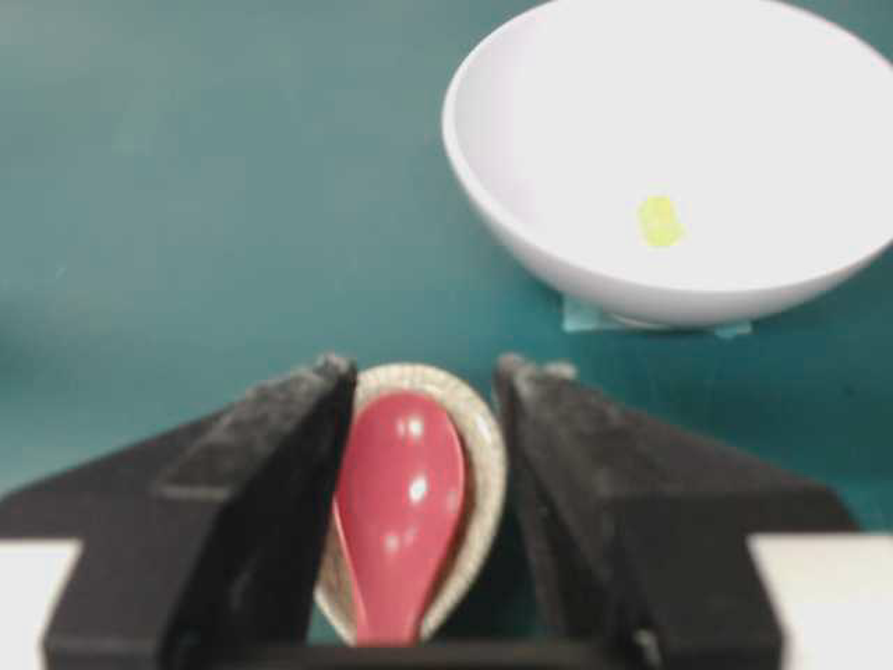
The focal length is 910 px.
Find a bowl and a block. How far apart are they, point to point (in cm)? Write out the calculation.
Bowl: pixel (726, 84), depth ≈ 35.5 cm
Block: pixel (659, 222), depth ≈ 32.6 cm
Gap in the image plane ≈ 6.7 cm
Depth gap = 35.5 - 32.6 = 2.9 cm
Straight-line distance = sqrt(gap in the image plane^2 + depth gap^2) = sqrt(6.7^2 + 2.9^2) = 7.3 cm
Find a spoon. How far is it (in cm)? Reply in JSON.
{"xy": [402, 494], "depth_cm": 25.9}
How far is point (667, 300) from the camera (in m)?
0.25
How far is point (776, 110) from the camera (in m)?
0.35
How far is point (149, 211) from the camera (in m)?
0.37
